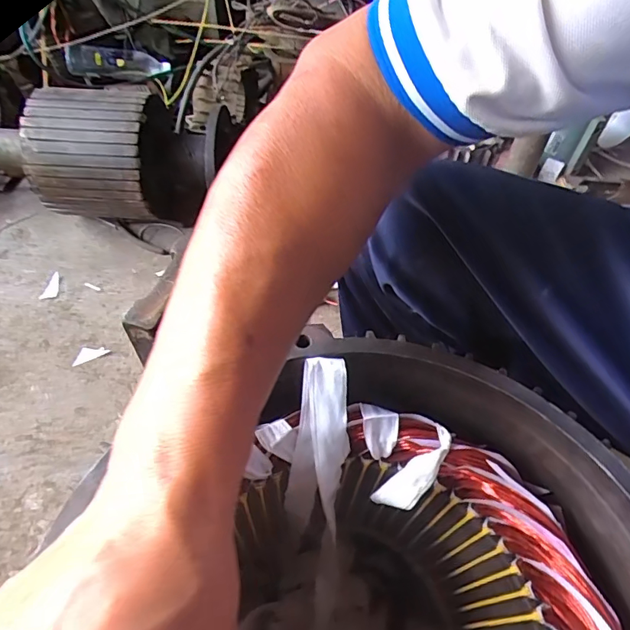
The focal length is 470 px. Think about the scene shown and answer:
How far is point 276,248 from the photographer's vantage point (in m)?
0.210

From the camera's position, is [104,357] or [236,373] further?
[104,357]

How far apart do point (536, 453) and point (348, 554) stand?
0.388 metres

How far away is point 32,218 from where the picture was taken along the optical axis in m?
1.002

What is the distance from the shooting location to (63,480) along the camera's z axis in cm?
67.9

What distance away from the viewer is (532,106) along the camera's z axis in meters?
0.222

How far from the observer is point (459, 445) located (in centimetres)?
32.4

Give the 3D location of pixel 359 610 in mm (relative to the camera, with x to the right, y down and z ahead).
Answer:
(56, 373, 592)

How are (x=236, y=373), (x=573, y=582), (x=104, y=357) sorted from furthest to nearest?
1. (x=104, y=357)
2. (x=573, y=582)
3. (x=236, y=373)

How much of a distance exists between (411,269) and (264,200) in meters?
0.178

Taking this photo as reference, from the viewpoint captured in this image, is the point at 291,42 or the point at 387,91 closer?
the point at 387,91

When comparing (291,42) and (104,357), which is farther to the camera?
(291,42)

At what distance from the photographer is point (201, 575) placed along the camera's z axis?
15.9cm

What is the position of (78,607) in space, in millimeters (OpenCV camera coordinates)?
(-72, 89, 143)

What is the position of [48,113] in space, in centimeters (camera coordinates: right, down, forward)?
(-47.9, -36.1, 84.1)

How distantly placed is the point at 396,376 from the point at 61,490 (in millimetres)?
576

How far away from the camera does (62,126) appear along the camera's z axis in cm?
84.0

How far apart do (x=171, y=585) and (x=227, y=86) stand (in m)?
1.047

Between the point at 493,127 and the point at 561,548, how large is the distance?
251mm

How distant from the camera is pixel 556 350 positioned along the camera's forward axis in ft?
1.193

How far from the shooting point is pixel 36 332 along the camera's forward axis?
32.81 inches

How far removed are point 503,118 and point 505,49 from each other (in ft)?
0.099

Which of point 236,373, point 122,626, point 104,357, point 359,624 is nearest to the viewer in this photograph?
point 122,626
